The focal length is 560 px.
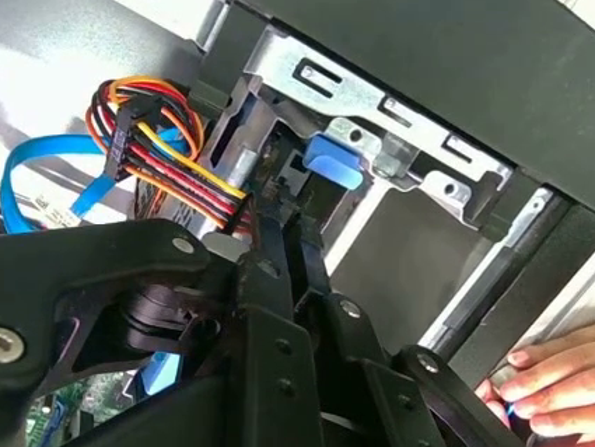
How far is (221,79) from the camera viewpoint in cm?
13.0

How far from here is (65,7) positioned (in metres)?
0.264

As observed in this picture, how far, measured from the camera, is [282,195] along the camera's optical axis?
163 millimetres

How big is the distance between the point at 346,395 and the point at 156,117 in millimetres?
95

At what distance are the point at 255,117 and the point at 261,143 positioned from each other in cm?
1.5

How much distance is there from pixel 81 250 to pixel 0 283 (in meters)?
0.019

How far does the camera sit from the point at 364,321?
0.426 ft

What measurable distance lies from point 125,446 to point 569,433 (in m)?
0.423

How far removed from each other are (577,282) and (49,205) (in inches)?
14.79

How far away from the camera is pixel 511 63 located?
144 millimetres

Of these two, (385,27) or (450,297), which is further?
(450,297)

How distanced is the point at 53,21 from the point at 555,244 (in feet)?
0.785

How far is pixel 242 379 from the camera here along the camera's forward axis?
82 millimetres

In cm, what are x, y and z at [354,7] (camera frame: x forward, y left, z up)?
(12.8, -1.2, 4.7)

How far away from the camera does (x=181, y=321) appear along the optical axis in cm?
11.4

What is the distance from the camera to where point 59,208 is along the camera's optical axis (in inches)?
9.70

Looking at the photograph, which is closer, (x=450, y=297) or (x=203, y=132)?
(x=450, y=297)

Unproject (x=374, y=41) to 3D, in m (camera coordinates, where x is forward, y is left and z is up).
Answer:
(0.132, -0.017, 0.041)

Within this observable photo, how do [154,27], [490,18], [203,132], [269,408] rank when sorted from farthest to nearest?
[154,27] → [203,132] → [490,18] → [269,408]

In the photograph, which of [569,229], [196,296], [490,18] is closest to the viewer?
[196,296]

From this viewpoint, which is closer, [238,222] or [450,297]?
[238,222]

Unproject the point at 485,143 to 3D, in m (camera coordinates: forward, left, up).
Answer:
(0.152, -0.048, 0.021)

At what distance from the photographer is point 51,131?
28.5cm
